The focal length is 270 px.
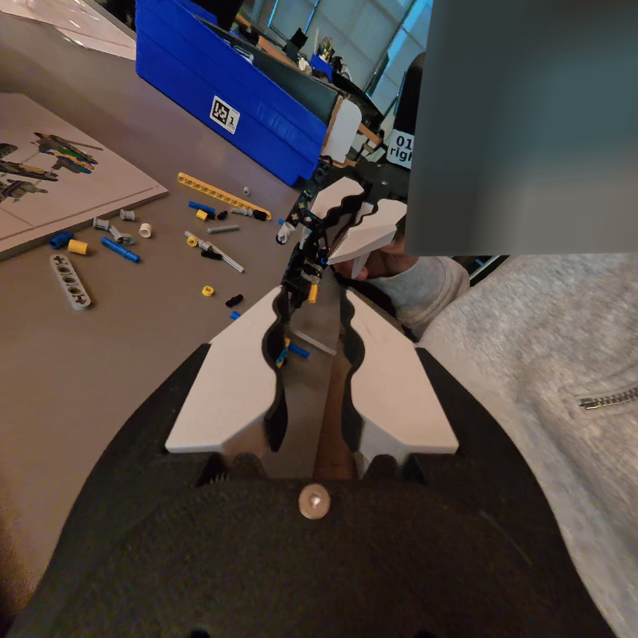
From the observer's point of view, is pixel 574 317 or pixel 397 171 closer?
pixel 574 317

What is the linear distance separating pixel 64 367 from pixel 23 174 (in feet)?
0.473

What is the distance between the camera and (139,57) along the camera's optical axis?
36.5 centimetres

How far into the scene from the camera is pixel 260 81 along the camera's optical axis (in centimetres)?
35.3

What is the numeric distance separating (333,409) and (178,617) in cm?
16.5

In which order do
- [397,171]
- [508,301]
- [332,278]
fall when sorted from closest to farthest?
1. [508,301]
2. [397,171]
3. [332,278]

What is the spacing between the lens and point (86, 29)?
14.80 inches

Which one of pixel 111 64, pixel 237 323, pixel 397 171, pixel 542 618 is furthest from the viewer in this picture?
pixel 111 64

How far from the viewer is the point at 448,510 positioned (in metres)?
0.049

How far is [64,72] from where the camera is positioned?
10.99 inches

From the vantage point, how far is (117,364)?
136 mm

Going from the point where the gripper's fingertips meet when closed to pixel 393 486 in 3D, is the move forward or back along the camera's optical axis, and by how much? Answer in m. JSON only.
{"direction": "back", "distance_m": 0.100}

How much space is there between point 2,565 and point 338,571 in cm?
11.6

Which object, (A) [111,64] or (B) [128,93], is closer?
(B) [128,93]

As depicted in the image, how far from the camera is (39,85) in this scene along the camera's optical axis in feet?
0.797

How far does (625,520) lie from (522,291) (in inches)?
6.46

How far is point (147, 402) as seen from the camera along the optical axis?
74 millimetres

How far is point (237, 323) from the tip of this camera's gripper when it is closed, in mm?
59

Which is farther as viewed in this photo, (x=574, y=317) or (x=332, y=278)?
(x=332, y=278)

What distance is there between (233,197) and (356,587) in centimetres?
32.7

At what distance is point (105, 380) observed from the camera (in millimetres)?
129

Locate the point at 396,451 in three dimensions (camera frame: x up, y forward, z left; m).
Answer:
(-0.032, 0.064, -0.019)

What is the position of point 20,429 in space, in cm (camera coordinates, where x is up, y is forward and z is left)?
(-4.3, 10.3, 11.5)

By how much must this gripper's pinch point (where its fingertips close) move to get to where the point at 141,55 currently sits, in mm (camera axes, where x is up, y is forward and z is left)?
(343, 211, 242)

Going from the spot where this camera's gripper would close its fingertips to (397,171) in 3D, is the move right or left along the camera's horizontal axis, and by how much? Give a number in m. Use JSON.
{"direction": "right", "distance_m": 0.076}

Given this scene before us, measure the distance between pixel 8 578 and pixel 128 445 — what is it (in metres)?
0.074

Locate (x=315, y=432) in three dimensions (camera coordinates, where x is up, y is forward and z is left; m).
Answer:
(-0.074, 0.176, 0.002)
